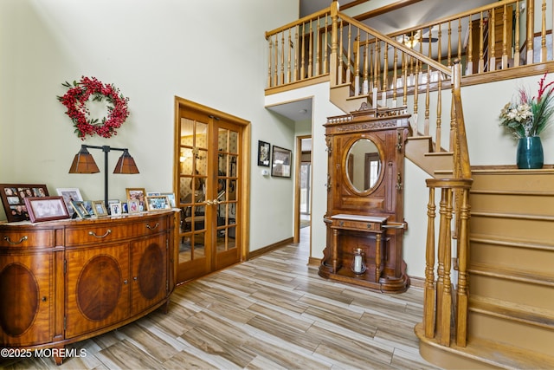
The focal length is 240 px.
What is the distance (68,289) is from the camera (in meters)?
1.56

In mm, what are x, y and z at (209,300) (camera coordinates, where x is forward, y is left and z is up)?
(2426, 686, -1162)

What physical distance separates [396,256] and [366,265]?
0.35m

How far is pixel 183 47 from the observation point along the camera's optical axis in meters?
2.74

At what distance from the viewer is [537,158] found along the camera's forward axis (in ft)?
8.20

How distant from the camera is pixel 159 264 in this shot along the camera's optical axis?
206 cm

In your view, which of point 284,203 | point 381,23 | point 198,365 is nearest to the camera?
point 198,365

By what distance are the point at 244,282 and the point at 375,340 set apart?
156 centimetres

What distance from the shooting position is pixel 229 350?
5.61ft

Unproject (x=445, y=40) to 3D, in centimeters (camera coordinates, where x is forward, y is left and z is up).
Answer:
(542, -380, 326)

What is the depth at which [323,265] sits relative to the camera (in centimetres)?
311

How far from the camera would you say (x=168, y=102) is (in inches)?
102

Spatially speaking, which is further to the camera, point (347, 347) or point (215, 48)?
point (215, 48)

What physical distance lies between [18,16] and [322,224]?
137 inches

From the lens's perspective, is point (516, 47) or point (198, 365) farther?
point (516, 47)

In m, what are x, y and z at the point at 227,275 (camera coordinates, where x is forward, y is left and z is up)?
(3.11, 0.64, -1.16)

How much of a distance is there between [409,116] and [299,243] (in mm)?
3039

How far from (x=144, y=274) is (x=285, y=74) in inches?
145

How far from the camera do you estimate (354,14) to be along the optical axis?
5273mm

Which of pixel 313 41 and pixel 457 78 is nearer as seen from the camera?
pixel 457 78

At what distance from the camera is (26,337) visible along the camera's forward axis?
148cm

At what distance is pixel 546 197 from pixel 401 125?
1.37 m

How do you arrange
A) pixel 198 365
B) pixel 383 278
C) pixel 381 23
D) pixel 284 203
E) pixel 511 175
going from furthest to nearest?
pixel 381 23
pixel 284 203
pixel 383 278
pixel 511 175
pixel 198 365
